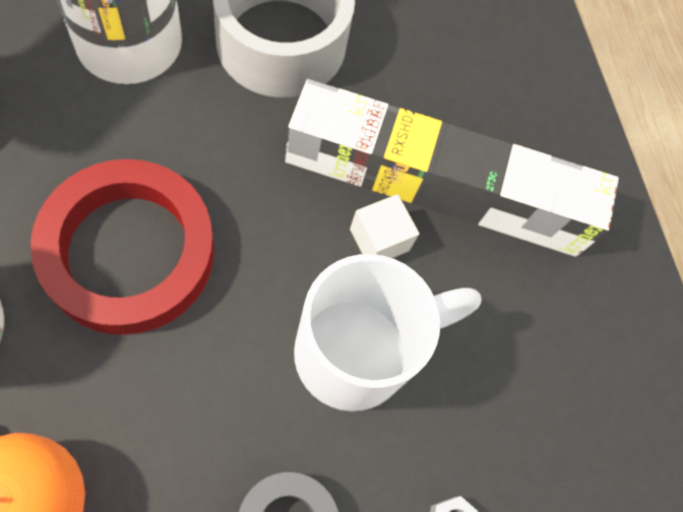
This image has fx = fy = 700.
Give the depth of the box at (x=450, y=169) relative to the camera. Report lengths in mm. Digits only.
436
Give me the depth of the block at (x=384, y=229). Report lengths in mm. Digits only.
436
Find the distance between the box at (x=450, y=169) and the block at (x=384, y=229). Report lengths in mm. Digits only.
55
Quick check: how far is the point at (x=412, y=374) from the point at (x=427, y=458)? Report lengths in mm. Digits only.
91
